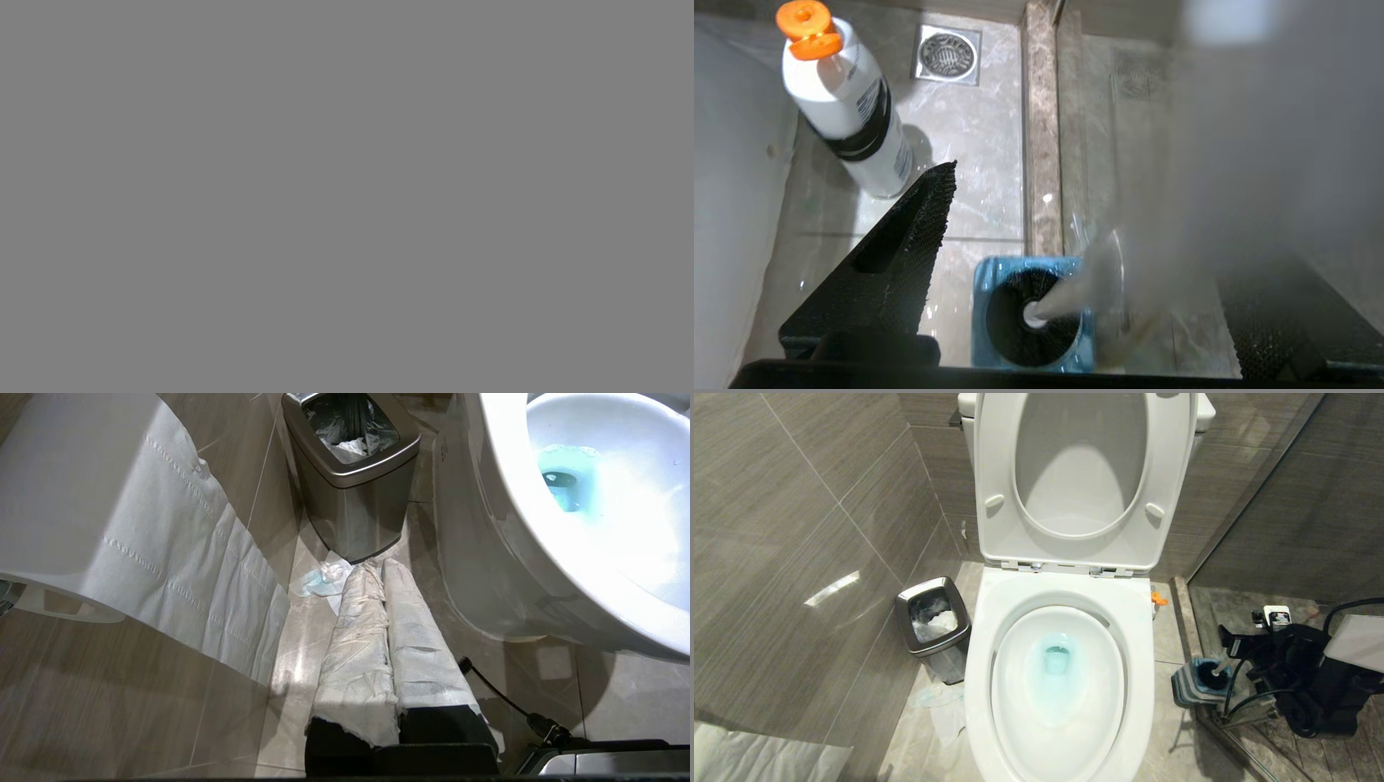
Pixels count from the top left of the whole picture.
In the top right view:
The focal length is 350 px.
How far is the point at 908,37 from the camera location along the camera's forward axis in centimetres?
53.3

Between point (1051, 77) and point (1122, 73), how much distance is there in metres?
0.15

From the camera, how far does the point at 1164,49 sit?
614mm

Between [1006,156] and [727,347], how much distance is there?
382 millimetres

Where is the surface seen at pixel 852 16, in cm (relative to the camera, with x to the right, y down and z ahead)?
(-28.2, -27.5, 52.1)

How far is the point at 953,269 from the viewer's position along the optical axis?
45.2 cm

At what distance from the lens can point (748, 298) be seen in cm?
37.5

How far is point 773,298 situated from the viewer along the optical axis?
0.40 m

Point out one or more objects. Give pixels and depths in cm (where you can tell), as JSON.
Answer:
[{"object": "toilet brush", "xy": [1060, 302]}, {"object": "blue holder", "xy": [985, 282], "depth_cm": 29.2}]

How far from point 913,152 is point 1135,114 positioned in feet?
1.14

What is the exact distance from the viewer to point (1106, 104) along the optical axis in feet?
1.83

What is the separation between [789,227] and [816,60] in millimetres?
292

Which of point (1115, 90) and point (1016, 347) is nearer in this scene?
point (1016, 347)

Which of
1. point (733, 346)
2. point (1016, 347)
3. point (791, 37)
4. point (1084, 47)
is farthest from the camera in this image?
point (1084, 47)

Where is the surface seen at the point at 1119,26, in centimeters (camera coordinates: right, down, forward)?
(13.1, -28.1, 56.6)

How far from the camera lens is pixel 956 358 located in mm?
426

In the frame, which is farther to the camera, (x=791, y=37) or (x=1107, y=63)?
(x=1107, y=63)

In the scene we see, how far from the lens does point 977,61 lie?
552mm
